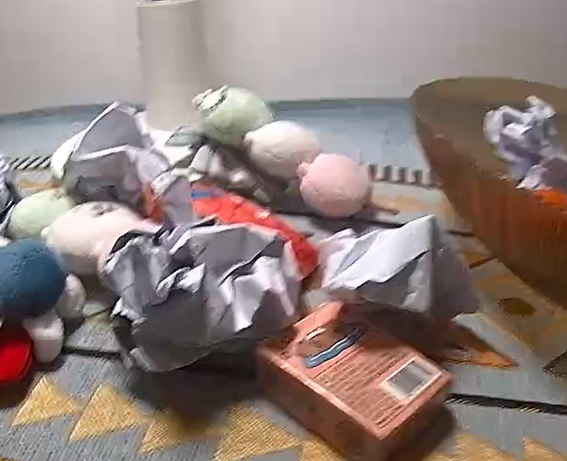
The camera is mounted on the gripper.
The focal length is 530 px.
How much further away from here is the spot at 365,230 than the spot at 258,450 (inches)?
5.1
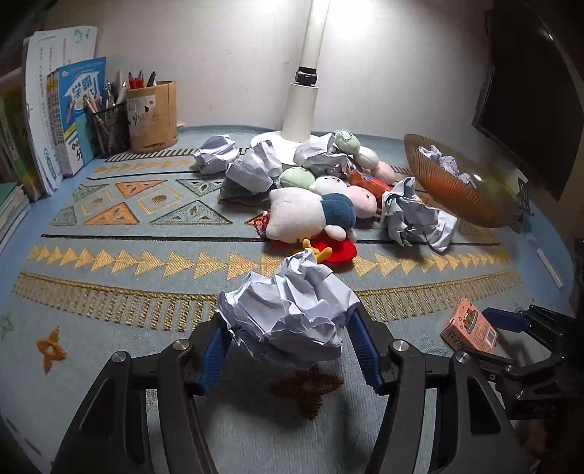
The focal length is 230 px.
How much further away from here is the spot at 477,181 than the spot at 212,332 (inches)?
10.2
